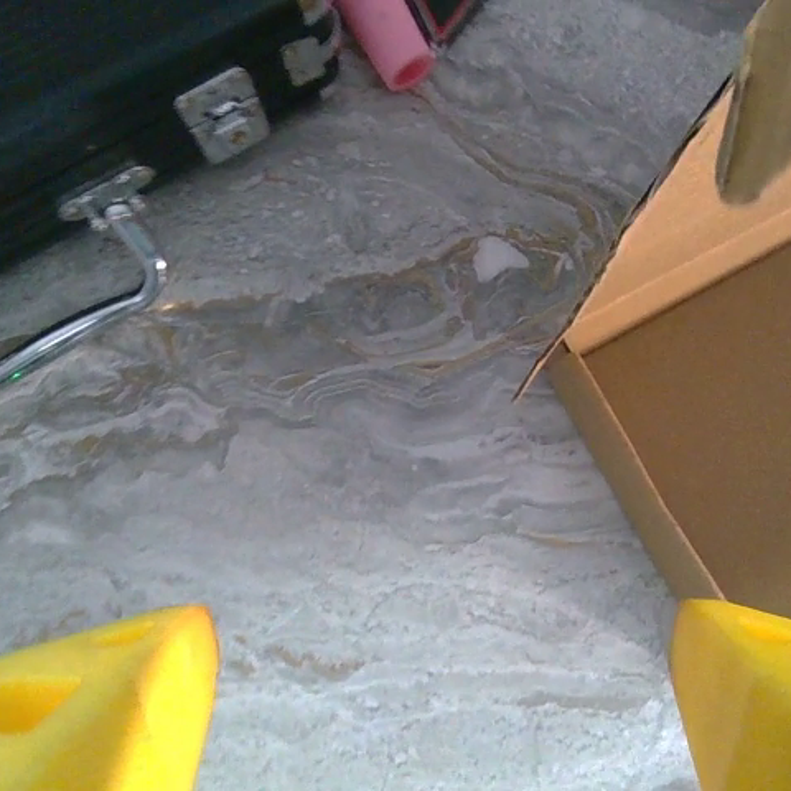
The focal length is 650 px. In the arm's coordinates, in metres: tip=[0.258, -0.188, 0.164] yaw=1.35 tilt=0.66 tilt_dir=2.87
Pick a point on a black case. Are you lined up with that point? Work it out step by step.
Black case: pixel (30, 99)
Going straight down, the gripper lands at: (426, 577)
Offset right in the image ≈ -0.122 m
Offset up in the image ≈ 0.147 m
Image right, in the arm's axes = (cos(yaw), sin(yaw)) = (cos(1.35), sin(1.35)) = (0.219, 0.976)
Image up, in the arm's axes = (-sin(yaw), cos(yaw)) = (-0.976, 0.219)
Move = offset right × image right + offset up × image up = -0.122 × (0.219, 0.976) + 0.147 × (-0.976, 0.219) = (-0.170, -0.087) m
New position = tip + move = (0.258, -0.188) + (-0.170, -0.087) = (0.088, -0.275) m
Distance to move = √((-0.170)² + (-0.087)²) = 0.191 m
Lined up (within 0.02 m)? 0.191 ≥ 0.02, so no
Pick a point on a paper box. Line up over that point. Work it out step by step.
Paper box: pixel (750, 363)
Going straight down, the gripper lands at: (426, 577)
Offset right in the image ≈ 0.128 m
Offset up in the image ≈ 0.081 m
Image right, in the arm's axes = (cos(yaw), sin(yaw)) = (cos(1.35), sin(1.35)) = (0.219, 0.976)
Image up, in the arm's axes = (-sin(yaw), cos(yaw)) = (-0.976, 0.219)
Move = offset right × image right + offset up × image up = 0.128 × (0.219, 0.976) + 0.081 × (-0.976, 0.219) = (-0.051, 0.143) m
New position = tip + move = (0.258, -0.188) + (-0.051, 0.143) = (0.207, -0.045) m
Distance to move = √((-0.051)² + 0.143²) = 0.152 m
Lined up to begin with (within 0.02 m)? 0.152 ≥ 0.02, so no
